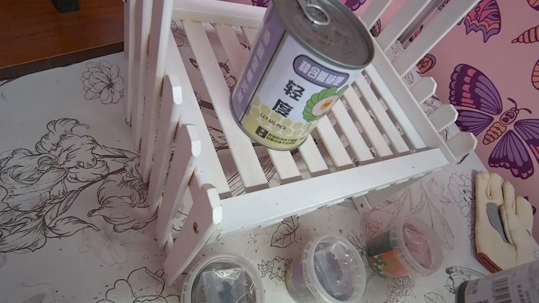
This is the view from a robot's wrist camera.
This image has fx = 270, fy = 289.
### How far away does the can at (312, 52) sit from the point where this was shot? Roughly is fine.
0.15 metres.

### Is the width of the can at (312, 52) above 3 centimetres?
Yes.

